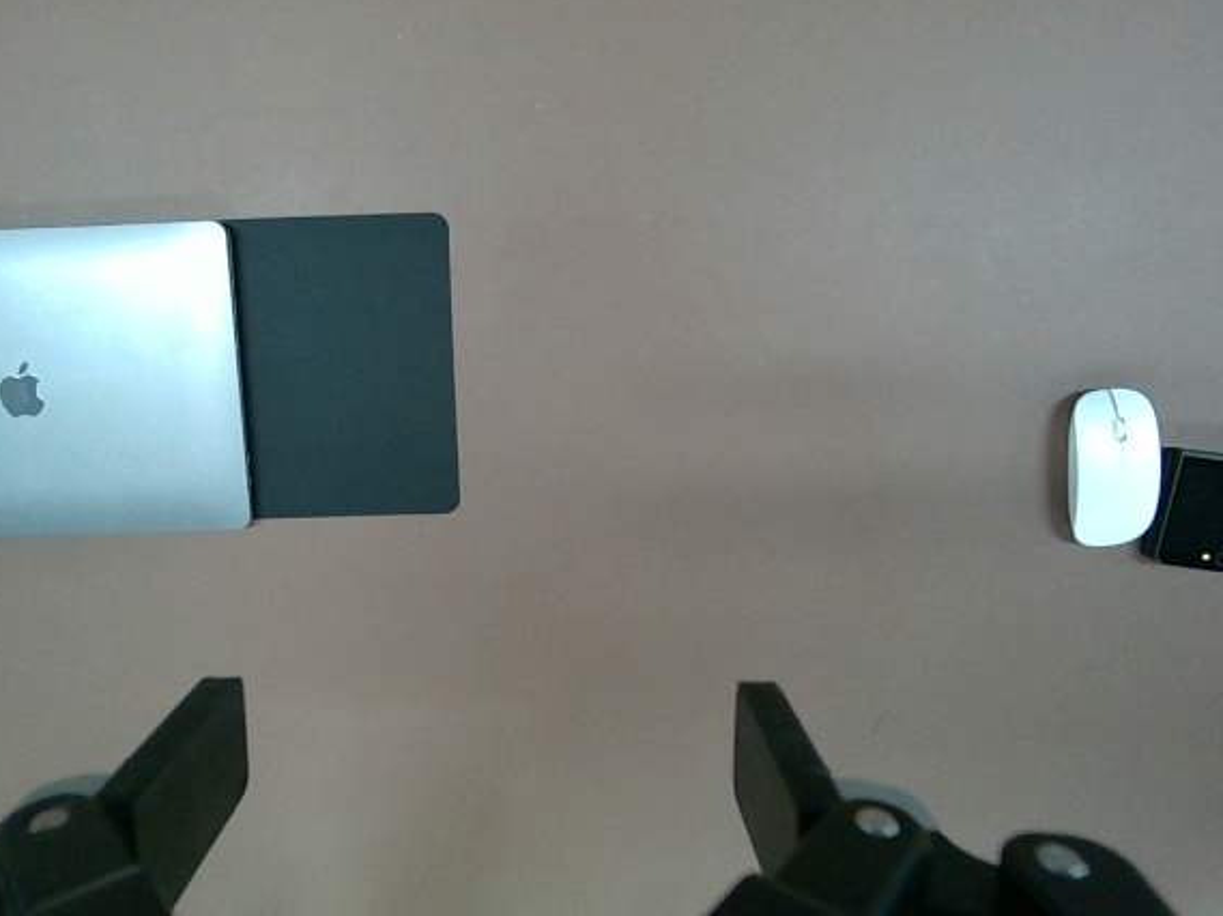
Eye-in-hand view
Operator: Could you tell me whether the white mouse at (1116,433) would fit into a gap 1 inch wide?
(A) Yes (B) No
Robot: B
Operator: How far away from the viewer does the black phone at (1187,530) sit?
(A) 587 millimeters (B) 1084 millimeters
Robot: A
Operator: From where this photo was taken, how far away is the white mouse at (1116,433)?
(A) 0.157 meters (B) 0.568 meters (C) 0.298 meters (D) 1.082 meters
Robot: B
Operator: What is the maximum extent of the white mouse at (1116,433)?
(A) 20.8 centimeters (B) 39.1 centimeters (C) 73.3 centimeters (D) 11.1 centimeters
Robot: D
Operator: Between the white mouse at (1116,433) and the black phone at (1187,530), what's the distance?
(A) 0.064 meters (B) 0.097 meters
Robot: B
